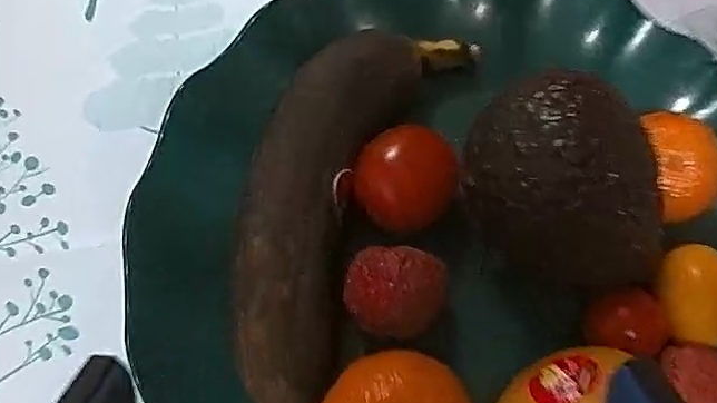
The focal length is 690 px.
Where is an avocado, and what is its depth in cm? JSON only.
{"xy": [562, 178], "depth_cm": 18.9}
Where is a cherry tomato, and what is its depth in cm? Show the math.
Pixel: (406, 178)
Edges: (365, 215), (447, 141)
Span in pixels = sqrt((447 - 365)^2 + (215 - 141)^2) = 110 px
Real span: about 3.5 cm
Depth = focal length * real span / span in pixels = 690 * 3.5 / 110 = 22.0 cm
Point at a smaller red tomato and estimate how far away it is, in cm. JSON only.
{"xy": [624, 320], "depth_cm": 20.2}
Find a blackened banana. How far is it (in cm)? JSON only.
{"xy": [306, 212], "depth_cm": 20.6}
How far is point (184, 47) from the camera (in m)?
0.270
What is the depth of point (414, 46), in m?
0.247
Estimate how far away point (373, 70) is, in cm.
23.0
